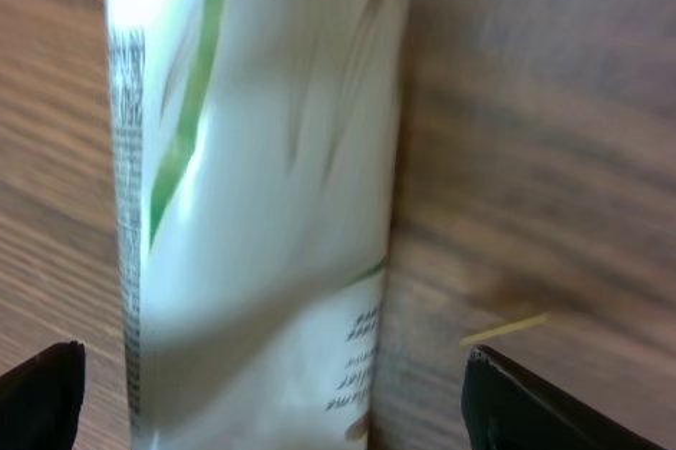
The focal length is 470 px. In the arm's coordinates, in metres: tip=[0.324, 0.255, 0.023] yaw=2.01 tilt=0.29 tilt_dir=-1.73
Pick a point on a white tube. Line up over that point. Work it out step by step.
White tube: pixel (254, 25)
Where the gripper would land: (271, 367)
Offset right in the picture ≈ -0.001 m
Offset up in the picture ≈ 0.066 m
Picture right, in the arm's axes = (cos(yaw), sin(yaw)) = (cos(2.01), sin(2.01)) = (-0.425, 0.905)
Picture up, in the arm's axes = (-sin(yaw), cos(yaw)) = (-0.905, -0.425)
Move = offset right × picture right + offset up × picture up = -0.001 × (-0.425, 0.905) + 0.066 × (-0.905, -0.425) = (-0.059, -0.029) m
Target = tip + move = (0.324, 0.255) + (-0.059, -0.029) = (0.265, 0.226) m
Distance to move = √((-0.059)² + (-0.029)²) = 0.066 m
Lined up before moving (within 0.02 m)? 0.066 ≥ 0.02, so no
